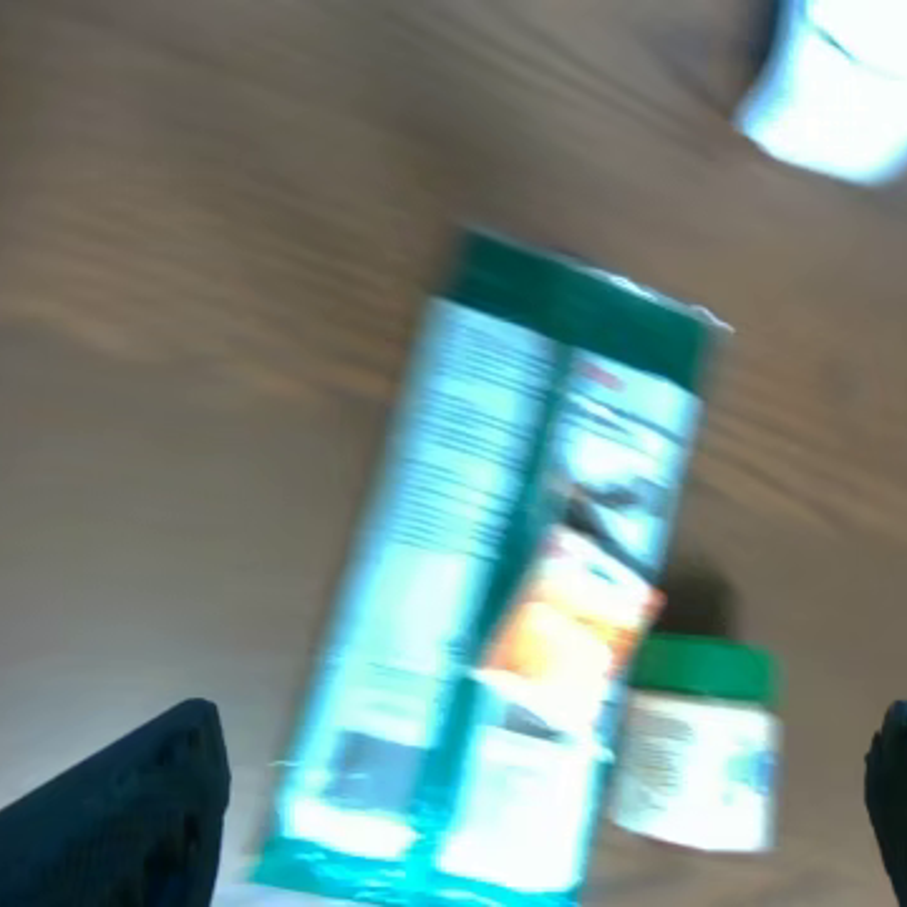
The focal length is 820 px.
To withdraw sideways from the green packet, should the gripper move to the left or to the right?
Right

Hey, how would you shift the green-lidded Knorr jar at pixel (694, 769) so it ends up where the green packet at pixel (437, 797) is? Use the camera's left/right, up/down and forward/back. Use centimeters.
10.6 cm to the left, 1.6 cm down and 1.2 cm forward

